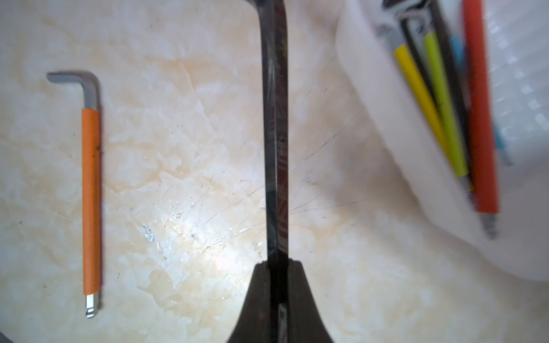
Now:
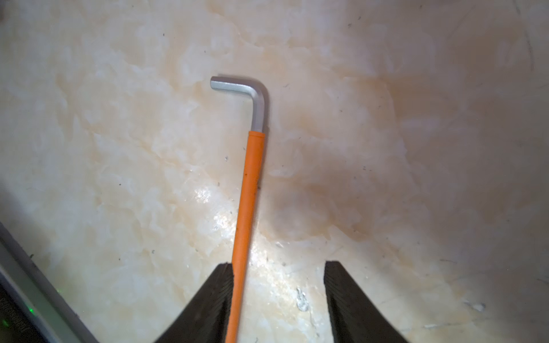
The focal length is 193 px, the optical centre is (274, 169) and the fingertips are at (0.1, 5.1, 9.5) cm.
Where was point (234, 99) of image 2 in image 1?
[73, 88]
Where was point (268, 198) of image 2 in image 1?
[111, 160]
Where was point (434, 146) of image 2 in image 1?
[221, 102]
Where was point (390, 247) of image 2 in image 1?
[205, 179]
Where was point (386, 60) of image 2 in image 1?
[179, 47]
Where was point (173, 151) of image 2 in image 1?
[27, 136]
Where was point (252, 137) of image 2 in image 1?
[85, 113]
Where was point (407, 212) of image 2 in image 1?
[212, 151]
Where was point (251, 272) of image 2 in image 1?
[106, 221]
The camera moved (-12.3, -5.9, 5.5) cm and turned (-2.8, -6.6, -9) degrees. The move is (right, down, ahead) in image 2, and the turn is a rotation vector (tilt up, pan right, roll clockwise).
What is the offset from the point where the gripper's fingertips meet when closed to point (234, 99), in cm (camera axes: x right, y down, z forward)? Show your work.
In image 1: (73, 88)
Lens distortion: small
With the camera's turn undone = (73, 88) rotated by (2.8, 6.6, 9) degrees = (124, 59)
Shift in x = 124 - 234 = -110 px
Pixels from centre = 124 - 274 = -150 px
Depth = (focal length * move right - pixels from centre * move ahead) / shift = (193 * (-12.3) - (-150) * 5.5) / (-110) = (-2373.9 - (-825)) / (-110) = -1548.9 / (-110) = 14.1 cm
Right of the camera ~ -2.9 cm
Down from the camera ~ -4.8 cm
Offset = (right, down, depth) - fingertips = (-2.9, -4.8, 14.1) - (0.1, 5.1, 9.5) = (-3.0, -9.9, 4.6) cm
Would closing now pinch that exact spot? no
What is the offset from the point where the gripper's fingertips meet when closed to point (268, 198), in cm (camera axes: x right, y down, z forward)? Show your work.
In image 1: (111, 160)
Lens distortion: small
With the camera's turn undone = (111, 160) rotated by (2.8, 6.6, 9) degrees = (149, 130)
Shift in x = 149 - 268 = -119 px
Pixels from centre = 149 - 274 = -125 px
Depth = (focal length * move right - pixels from centre * move ahead) / shift = (193 * (-12.3) - (-125) * 5.5) / (-119) = (-2373.9 - (-687.5)) / (-119) = -1686.4 / (-119) = 14.2 cm
Right of the camera = (x - centre x) * depth / focal length = (268 - 274) * 14.2 / 193 = -0.4 cm
Down from the camera = (y - centre y) * depth / focal length = (198 - 169) * 14.2 / 193 = 2.1 cm
Offset = (right, down, depth) - fingertips = (-0.4, 2.1, 14.2) - (0.1, 5.1, 9.5) = (-0.5, -3.0, 4.7) cm
Would closing now pinch that exact spot? no
